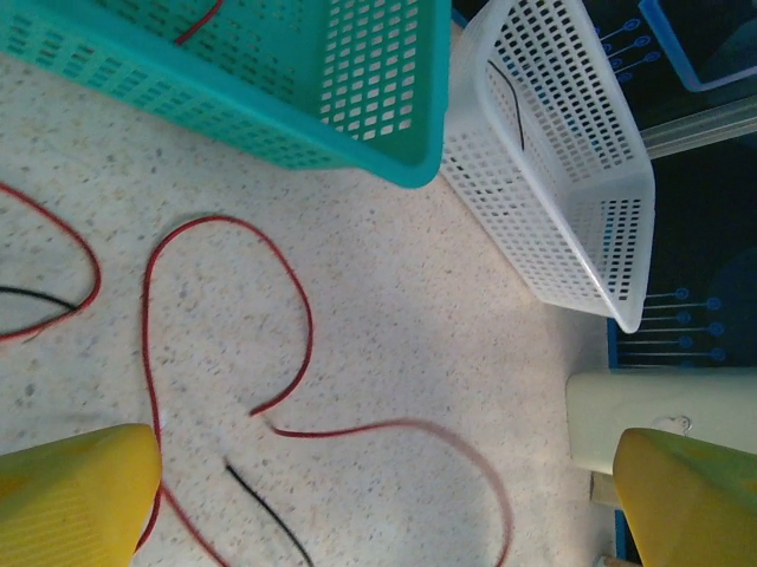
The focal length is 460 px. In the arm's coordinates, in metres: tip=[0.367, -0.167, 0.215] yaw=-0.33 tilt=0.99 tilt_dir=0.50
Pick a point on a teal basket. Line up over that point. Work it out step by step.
Teal basket: at (303, 83)
Spot straight below the gripper: (103, 401)
Gap right in the picture ≈ 0.105 m
Gap up in the picture ≈ 0.225 m
Picture right, in the arm's axes = (cos(yaw), sin(yaw)) = (cos(-0.33), sin(-0.33)) = (0.946, -0.324)
Picture up, in the arm's axes = (-sin(yaw), cos(yaw)) = (0.324, 0.946)
Move = gap right * picture right + gap up * picture up = 0.105 * (0.946, -0.324) + 0.225 * (0.324, 0.946) = (0.172, 0.179) m
New position = tip + move = (0.367, -0.167) + (0.172, 0.179) = (0.539, 0.012) m
Length of the move = sqrt(0.172^2 + 0.179^2) = 0.248 m
Lined up to begin with (within 0.02 m)? 0.248 >= 0.02, so no
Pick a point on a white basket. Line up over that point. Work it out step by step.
White basket: at (529, 197)
Spot straight below the gripper: (103, 401)
Gap right in the picture ≈ 0.282 m
Gap up in the picture ≈ 0.162 m
Picture right, in the arm's axes = (cos(yaw), sin(yaw)) = (cos(-0.33), sin(-0.33)) = (0.946, -0.324)
Picture up, in the arm's axes = (-sin(yaw), cos(yaw)) = (0.324, 0.946)
Move = gap right * picture right + gap up * picture up = 0.282 * (0.946, -0.324) + 0.162 * (0.324, 0.946) = (0.319, 0.062) m
New position = tip + move = (0.367, -0.167) + (0.319, 0.062) = (0.686, -0.105) m
Length of the move = sqrt(0.319^2 + 0.062^2) = 0.325 m
Lined up to begin with (within 0.02 m)? 0.325 >= 0.02, so no
